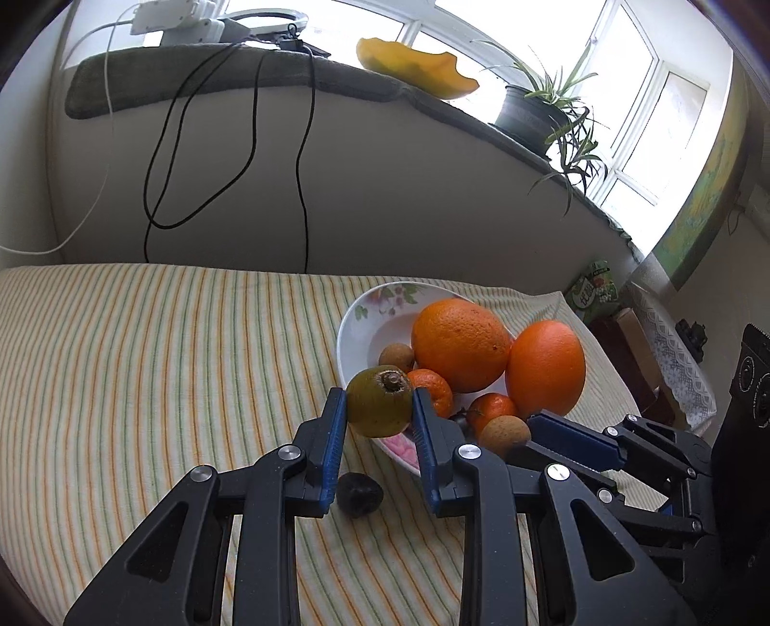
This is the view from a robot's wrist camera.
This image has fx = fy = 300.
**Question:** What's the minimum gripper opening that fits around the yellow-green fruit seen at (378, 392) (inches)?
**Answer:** 1.0 inches

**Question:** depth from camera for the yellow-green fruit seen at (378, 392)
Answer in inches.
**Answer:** 4.4 inches

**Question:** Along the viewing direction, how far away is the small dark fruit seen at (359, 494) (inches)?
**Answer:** 5.2 inches

